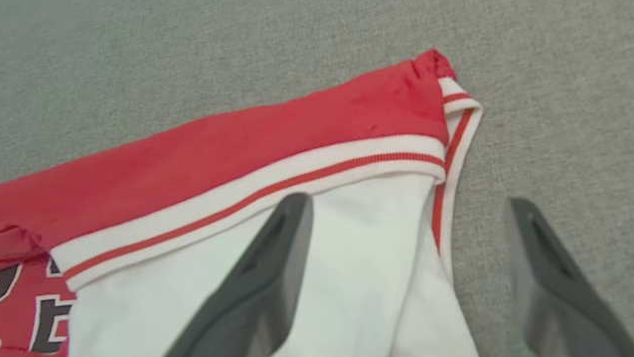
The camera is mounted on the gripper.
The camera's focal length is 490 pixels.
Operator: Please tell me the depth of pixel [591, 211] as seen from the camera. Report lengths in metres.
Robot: Somewhere near 0.16m.
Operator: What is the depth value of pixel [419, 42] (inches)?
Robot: Approximately 9in.
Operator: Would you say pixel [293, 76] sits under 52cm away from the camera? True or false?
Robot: true
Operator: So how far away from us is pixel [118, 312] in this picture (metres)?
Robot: Pixel [118, 312] sits about 0.20m away.
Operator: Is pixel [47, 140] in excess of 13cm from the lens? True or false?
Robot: true
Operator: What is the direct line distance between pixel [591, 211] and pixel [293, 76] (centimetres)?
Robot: Approximately 15cm.
